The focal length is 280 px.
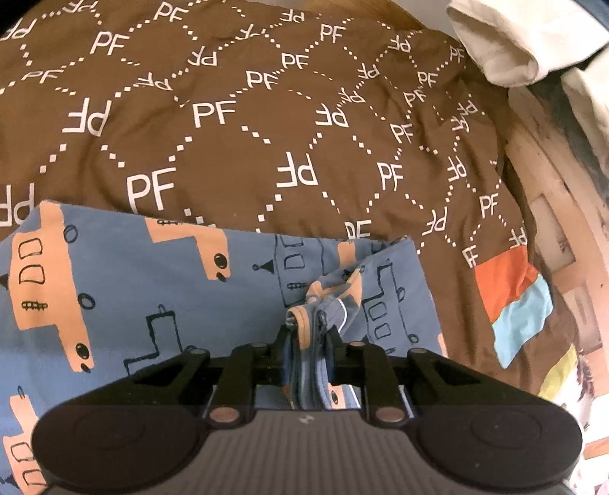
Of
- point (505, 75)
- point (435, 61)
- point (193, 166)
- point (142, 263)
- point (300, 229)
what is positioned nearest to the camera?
point (142, 263)

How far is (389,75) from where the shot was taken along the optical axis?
291 mm

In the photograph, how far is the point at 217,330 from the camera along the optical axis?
0.441 ft

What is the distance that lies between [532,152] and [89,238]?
2.133ft

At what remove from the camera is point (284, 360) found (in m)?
0.10

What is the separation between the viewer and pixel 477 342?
0.810 feet

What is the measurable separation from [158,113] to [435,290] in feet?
0.90

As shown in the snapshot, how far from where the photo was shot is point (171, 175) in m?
0.15

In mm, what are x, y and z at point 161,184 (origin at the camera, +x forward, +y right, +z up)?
(143, -85, 45)

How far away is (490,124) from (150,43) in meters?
0.41

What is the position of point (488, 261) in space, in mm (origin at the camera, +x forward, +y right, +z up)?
(289, 215, 2)

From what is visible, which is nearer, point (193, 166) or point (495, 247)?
point (193, 166)

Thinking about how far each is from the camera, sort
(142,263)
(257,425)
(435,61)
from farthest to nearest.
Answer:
(435,61) → (142,263) → (257,425)

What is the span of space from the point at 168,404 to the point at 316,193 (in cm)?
15.9

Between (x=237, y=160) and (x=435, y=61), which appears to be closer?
(x=237, y=160)

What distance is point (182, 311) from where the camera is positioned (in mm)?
127

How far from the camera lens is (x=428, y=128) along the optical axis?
0.874ft

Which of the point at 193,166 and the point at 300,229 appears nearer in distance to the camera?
the point at 193,166

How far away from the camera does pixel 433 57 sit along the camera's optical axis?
293 millimetres

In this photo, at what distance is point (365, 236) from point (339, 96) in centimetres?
14.9

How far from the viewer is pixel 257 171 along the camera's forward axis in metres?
0.17

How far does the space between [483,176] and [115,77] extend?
370mm

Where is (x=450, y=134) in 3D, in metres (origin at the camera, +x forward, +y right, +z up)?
(0.268, 0.161, 0.146)
